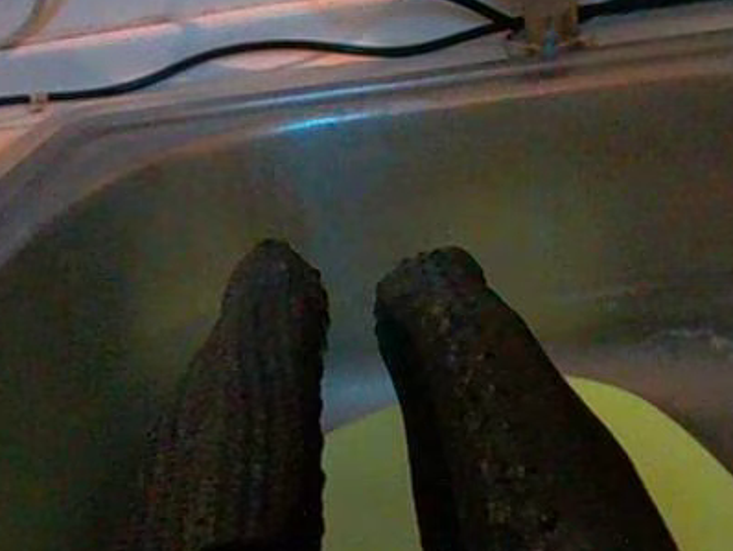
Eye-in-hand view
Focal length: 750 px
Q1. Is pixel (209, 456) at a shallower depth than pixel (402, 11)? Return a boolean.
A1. True

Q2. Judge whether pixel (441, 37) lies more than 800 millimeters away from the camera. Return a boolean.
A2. False

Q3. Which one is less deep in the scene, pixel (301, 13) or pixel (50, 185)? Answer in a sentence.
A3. In this photo, of pixel (301, 13) and pixel (50, 185), the one closer to the camera is pixel (50, 185).

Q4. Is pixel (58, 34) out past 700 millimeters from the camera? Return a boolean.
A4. False

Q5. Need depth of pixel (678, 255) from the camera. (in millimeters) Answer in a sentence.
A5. The z-distance from the camera to pixel (678, 255) is 379 millimeters.

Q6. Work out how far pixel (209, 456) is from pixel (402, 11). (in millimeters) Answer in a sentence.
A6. A string stretched from pixel (209, 456) to pixel (402, 11) would measure 378 millimeters.

